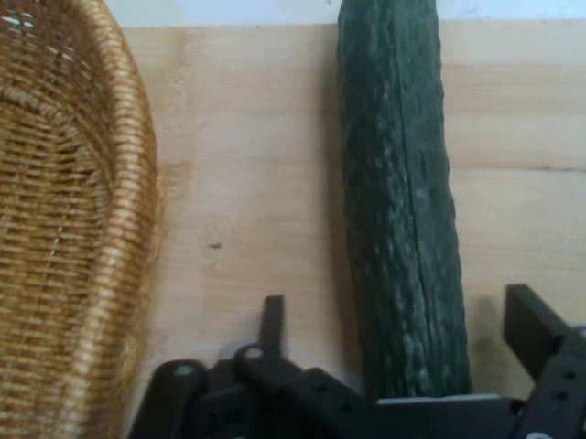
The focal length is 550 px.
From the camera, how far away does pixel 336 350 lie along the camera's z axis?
0.20m

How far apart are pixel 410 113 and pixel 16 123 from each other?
0.555 feet

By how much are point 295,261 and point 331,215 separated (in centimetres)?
2.3

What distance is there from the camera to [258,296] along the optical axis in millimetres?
211

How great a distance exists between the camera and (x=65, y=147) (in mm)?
237

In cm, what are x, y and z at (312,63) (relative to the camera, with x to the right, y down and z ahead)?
(0.8, -6.7, 24.0)

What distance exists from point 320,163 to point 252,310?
0.07 metres

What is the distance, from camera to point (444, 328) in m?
0.17

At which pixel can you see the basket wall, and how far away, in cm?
(73, 237), 22.6 cm

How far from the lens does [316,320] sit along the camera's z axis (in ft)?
0.68

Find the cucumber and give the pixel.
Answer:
(403,237)

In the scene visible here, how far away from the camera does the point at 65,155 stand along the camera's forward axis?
236 millimetres

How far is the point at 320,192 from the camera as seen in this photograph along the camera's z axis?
0.726ft

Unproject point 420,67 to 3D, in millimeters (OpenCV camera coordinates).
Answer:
(43, -52, 189)

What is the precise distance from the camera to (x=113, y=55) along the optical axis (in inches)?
6.82

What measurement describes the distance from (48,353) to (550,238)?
19.1cm
